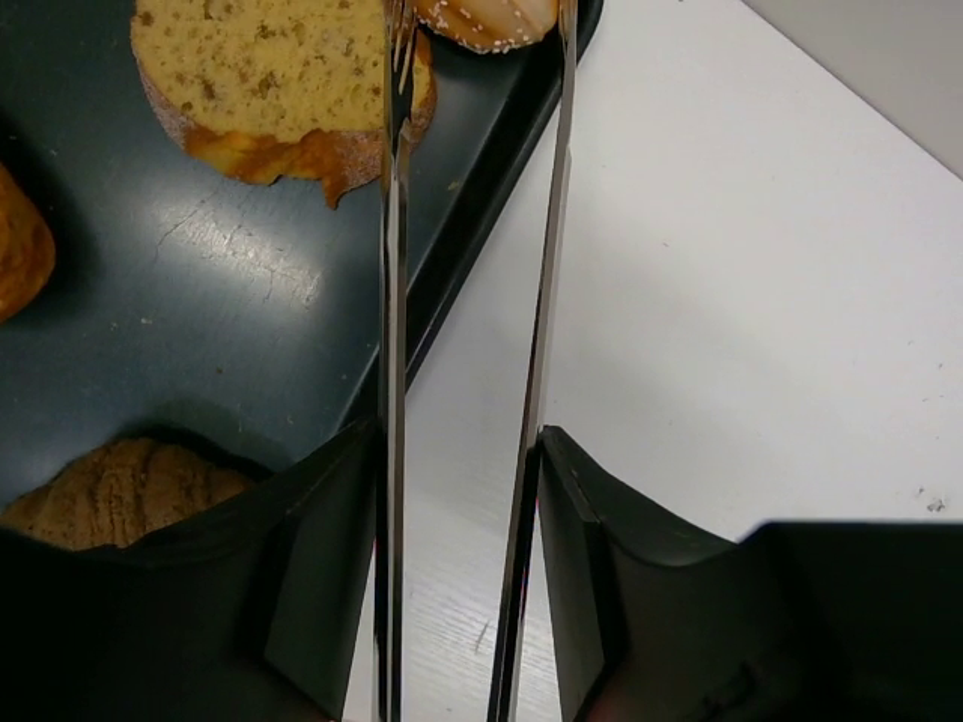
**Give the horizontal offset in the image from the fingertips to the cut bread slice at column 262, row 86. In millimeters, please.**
Left 72 mm

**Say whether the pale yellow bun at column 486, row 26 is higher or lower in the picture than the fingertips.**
Higher

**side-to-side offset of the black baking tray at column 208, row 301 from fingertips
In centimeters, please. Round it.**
Left 11 cm

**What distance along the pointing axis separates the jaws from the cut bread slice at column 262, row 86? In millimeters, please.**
125 mm

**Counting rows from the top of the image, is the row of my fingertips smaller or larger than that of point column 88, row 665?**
Smaller

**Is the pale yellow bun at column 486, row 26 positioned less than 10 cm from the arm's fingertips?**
No

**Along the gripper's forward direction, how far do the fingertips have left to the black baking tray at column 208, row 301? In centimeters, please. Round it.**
9 cm

